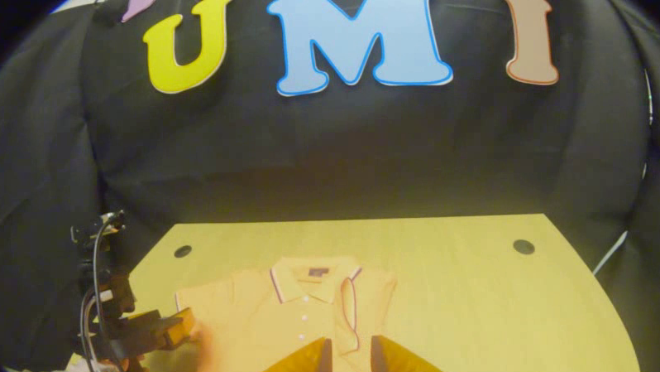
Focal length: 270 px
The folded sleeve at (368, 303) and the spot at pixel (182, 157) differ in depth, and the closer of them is the folded sleeve at (368, 303).
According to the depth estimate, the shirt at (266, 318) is 387 millimetres from the camera.
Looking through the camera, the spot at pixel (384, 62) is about 476 millimetres away.
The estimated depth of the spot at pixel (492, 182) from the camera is 559 millimetres.
